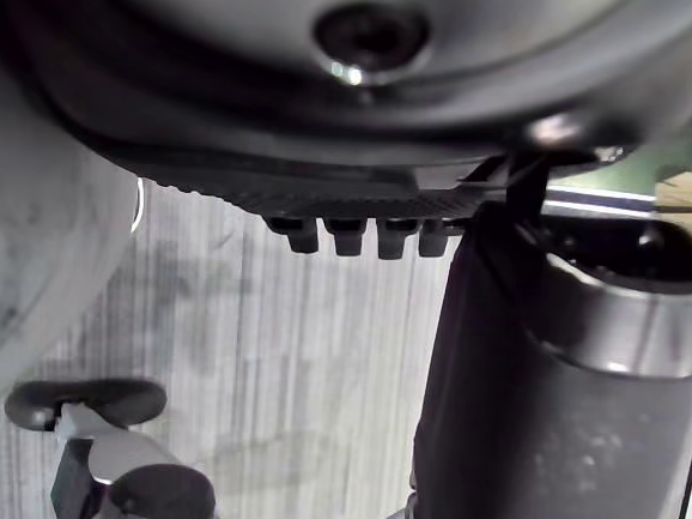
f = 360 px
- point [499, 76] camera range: 41 mm
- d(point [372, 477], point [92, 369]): 724 mm
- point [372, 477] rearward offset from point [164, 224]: 344 mm
